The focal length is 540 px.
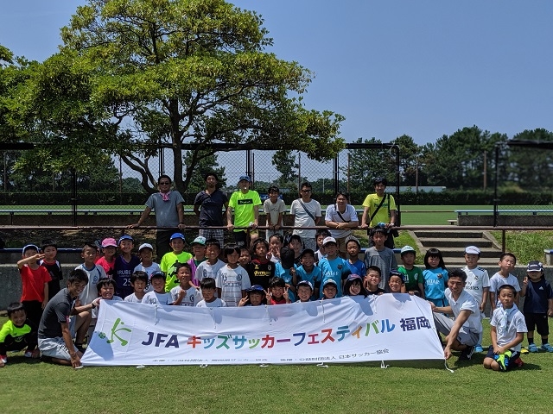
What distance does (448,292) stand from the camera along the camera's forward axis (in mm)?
6824

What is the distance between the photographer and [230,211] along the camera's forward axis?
915 centimetres

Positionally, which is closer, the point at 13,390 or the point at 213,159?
the point at 13,390

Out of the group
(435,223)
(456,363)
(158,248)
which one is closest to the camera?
(456,363)

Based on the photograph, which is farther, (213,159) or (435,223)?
(435,223)

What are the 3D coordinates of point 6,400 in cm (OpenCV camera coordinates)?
(-253, 181, 507)

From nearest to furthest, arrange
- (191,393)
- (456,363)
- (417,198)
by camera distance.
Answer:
(191,393)
(456,363)
(417,198)

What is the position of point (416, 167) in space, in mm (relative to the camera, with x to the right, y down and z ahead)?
(4451, -1246, 17172)

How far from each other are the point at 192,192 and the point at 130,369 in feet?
39.0

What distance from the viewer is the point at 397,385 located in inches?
214

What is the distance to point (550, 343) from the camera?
291 inches

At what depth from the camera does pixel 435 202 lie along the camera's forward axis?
33.5m

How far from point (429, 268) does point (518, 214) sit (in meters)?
10.7

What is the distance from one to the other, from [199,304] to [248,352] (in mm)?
965

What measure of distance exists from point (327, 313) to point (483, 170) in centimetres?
377

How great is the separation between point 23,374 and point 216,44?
9.01 m

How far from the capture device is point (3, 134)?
1209 centimetres

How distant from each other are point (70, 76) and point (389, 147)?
7145mm

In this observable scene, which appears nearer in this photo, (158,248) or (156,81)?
(158,248)

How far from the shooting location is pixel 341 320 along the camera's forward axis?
21.8ft

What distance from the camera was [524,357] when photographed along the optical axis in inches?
262

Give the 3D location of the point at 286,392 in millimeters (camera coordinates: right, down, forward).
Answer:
(97, 1802, 5266)

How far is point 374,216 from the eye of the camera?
8914 millimetres
